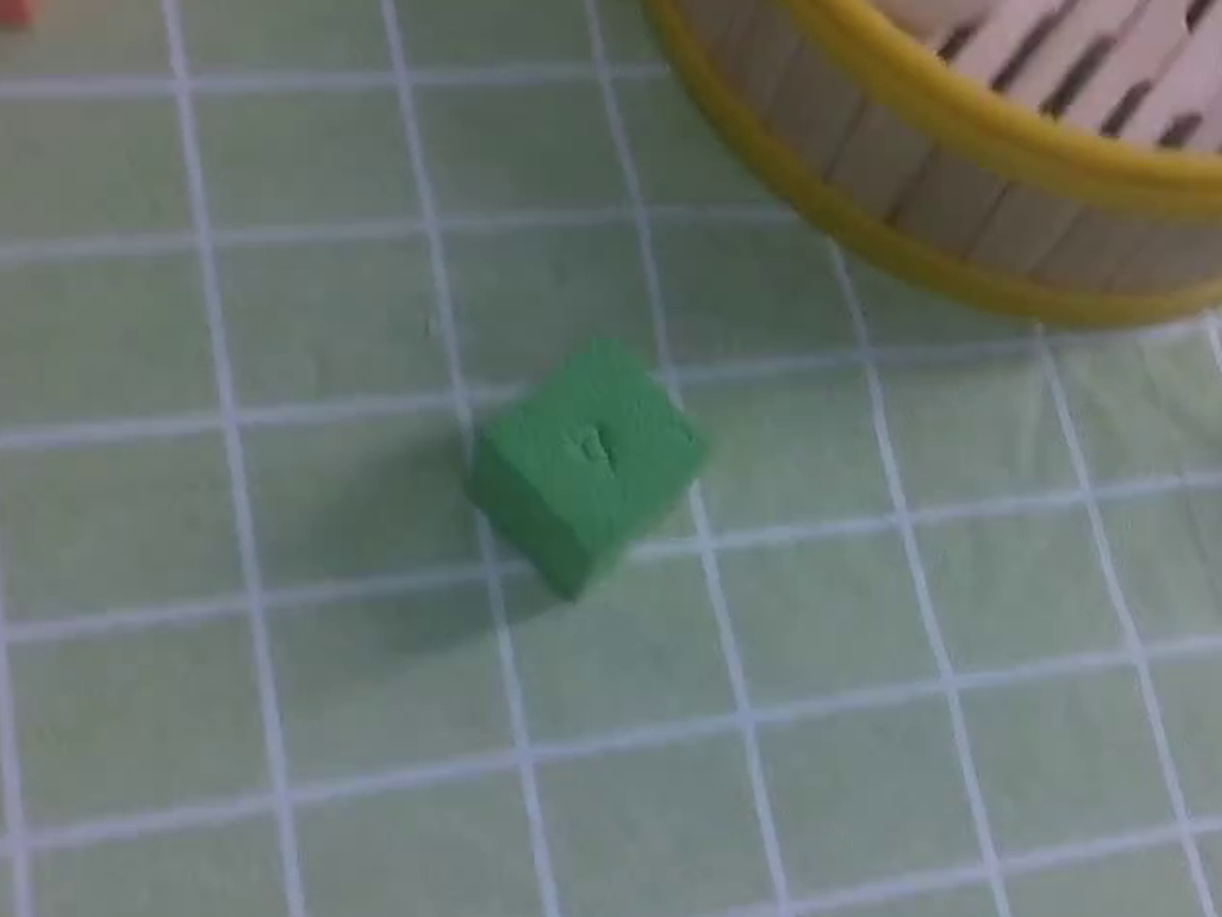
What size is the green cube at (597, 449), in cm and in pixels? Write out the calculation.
Physical size ~ 4.7 cm
Edge pixels: (504, 539), (661, 388)
Size in the image = sqrt((661 - 504)**2 + (539 - 388)**2) = 218 px
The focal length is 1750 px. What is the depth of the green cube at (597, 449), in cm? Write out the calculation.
Depth = focal length * physical size / size in the image = 1750 * 4.7 / 218 = 37.7 cm
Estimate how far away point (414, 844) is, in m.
0.351
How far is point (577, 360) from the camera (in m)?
0.359
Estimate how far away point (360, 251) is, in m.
0.391
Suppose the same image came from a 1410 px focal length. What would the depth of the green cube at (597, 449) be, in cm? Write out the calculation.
Depth = focal length * physical size / size in the image = 1410 * 4.7 / 218 = 30.4 cm
